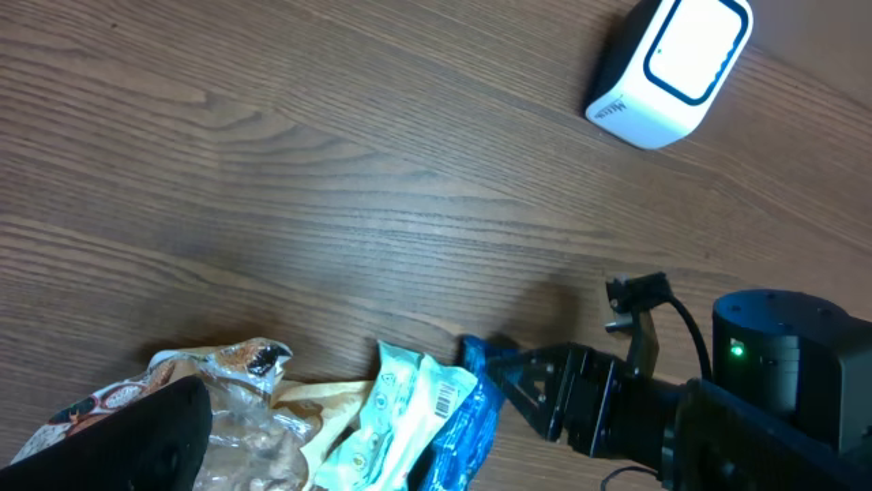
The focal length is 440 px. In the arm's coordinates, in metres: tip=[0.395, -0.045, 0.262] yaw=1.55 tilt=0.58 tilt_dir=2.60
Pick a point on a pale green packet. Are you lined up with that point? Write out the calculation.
Pale green packet: at (423, 389)
Where the gripper would land: (330, 299)
Offset right in the image ≈ 0.064 m
Offset up in the image ≈ -0.063 m
Image right, in the arm's axes = (cos(yaw), sin(yaw)) = (cos(1.55), sin(1.55)) = (0.021, 1.000)
Image up, in the arm's axes = (-sin(yaw), cos(yaw)) = (-1.000, 0.021)
Move = offset right × image right + offset up × image up = 0.064 × (0.021, 1.000) + (-0.063) × (-1.000, 0.021) = (0.064, 0.063) m
Target = tip + move = (0.395, -0.045) + (0.064, 0.063) = (0.459, 0.018) m
Distance to move = √(0.064² + 0.063²) = 0.090 m
Lined up (within 0.02 m)? 0.090 ≥ 0.02, so no
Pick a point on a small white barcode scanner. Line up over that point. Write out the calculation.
Small white barcode scanner: at (683, 38)
Where the gripper would land: (330, 299)
Offset right in the image ≈ 0.274 m
Offset up in the image ≈ 0.219 m
Image right, in the arm's axes = (cos(yaw), sin(yaw)) = (cos(1.55), sin(1.55)) = (0.021, 1.000)
Image up, in the arm's axes = (-sin(yaw), cos(yaw)) = (-1.000, 0.021)
Move = offset right × image right + offset up × image up = 0.274 × (0.021, 1.000) + 0.219 × (-1.000, 0.021) = (-0.213, 0.279) m
Target = tip + move = (0.395, -0.045) + (-0.213, 0.279) = (0.182, 0.234) m
Distance to move = √((-0.213)² + 0.279²) = 0.351 m
Lined up before moving (within 0.02 m)? 0.351 ≥ 0.02, so no
